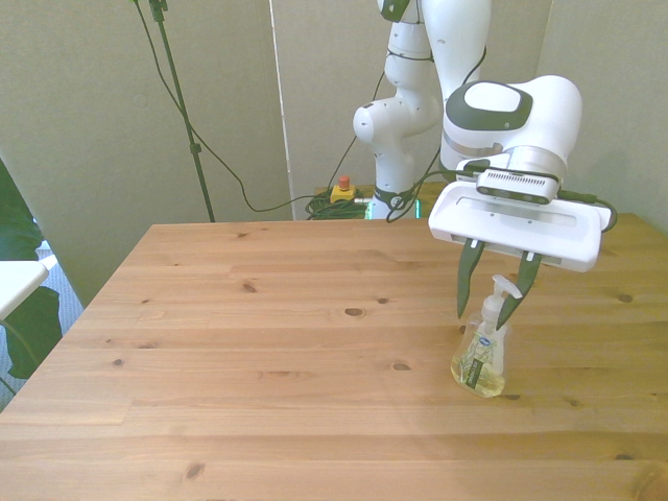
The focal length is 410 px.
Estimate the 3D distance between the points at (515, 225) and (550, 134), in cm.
12.6
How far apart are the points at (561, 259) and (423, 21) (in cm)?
42.5
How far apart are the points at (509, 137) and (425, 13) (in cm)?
26.4
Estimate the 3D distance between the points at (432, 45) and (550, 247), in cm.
39.1
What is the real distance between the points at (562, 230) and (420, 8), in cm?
41.7
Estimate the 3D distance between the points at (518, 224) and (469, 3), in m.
0.366
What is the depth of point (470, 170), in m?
0.540
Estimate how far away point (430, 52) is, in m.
0.675
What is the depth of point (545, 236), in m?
0.478
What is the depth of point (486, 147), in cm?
56.0
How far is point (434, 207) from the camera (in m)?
0.550
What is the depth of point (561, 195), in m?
0.506
